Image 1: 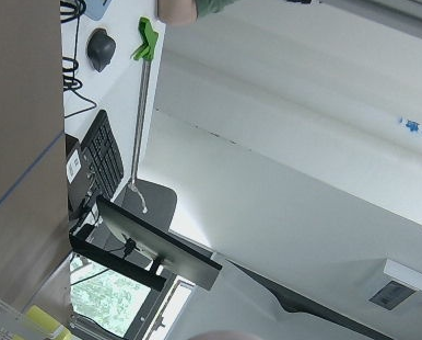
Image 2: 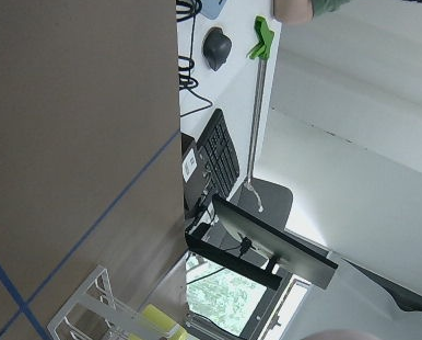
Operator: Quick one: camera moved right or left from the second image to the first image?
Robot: right
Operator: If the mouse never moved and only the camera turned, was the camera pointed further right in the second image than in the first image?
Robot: no
